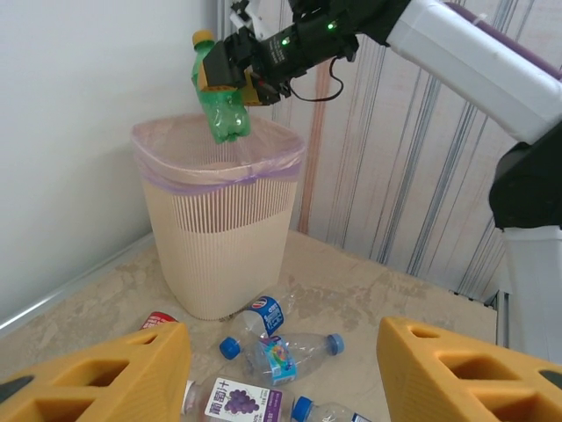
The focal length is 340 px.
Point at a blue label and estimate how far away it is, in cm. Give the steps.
Position in the image: (266, 305)
Edge pixels: (257, 299), (278, 327)
Span in the image = √((278 − 257)² + (327 − 299)²) = 35 px
Real span ≈ 5.9 cm
Depth = focal length × real span / span in the image = 340 × 5.9 / 35 = 57.3 cm
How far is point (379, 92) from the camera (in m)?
0.699
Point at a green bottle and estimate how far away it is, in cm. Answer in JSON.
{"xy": [223, 107], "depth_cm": 46.8}
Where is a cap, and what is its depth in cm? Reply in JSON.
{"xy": [303, 406], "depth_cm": 44.7}
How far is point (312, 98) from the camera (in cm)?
78.0
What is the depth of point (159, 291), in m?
0.658
